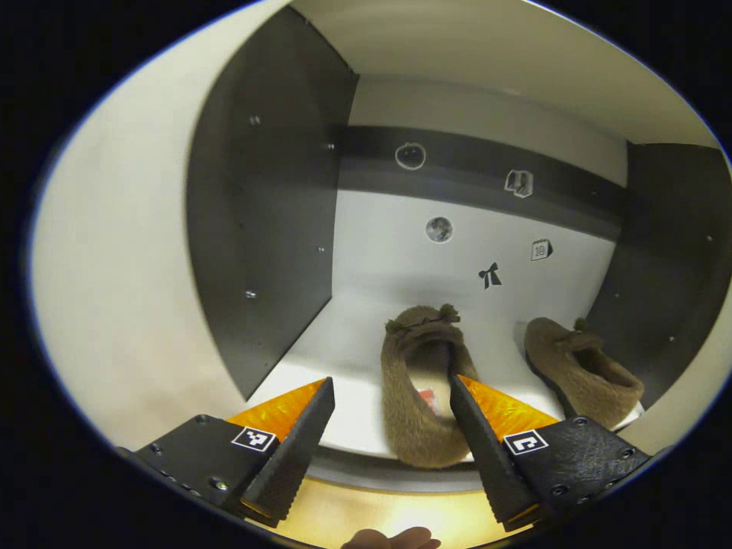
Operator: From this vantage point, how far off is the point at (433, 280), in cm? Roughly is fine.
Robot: 36 cm
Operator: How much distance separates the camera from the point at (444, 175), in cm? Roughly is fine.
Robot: 29 cm
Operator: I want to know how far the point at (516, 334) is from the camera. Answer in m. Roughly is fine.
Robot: 0.32 m
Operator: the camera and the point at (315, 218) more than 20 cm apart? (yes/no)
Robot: Yes
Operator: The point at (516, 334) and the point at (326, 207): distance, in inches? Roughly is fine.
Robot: 14 in
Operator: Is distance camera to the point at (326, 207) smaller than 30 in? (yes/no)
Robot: Yes
